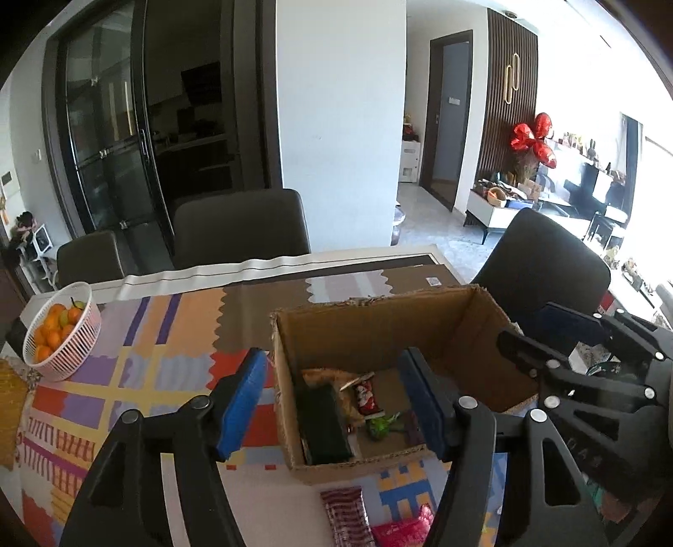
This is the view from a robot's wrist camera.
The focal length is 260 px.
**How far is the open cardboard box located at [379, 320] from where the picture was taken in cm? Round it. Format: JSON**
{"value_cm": 27}

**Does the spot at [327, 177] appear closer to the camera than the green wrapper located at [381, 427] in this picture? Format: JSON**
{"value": false}

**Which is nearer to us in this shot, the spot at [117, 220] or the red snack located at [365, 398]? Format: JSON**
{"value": "red snack located at [365, 398]"}

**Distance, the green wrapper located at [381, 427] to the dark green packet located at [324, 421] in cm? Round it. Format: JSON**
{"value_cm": 8}

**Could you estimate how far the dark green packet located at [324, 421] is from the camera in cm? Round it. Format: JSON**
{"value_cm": 25}

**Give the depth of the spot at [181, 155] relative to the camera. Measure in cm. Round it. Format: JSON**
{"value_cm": 254}

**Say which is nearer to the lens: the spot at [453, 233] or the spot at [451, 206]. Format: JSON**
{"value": "spot at [453, 233]"}

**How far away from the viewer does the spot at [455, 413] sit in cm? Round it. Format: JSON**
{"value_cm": 7}

